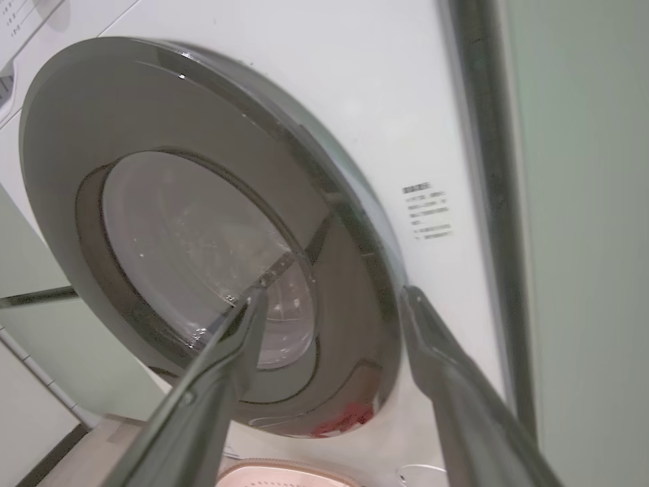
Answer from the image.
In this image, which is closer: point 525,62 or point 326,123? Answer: point 525,62
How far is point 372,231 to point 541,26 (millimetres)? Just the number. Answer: 161
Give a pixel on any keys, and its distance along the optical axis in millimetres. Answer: not visible
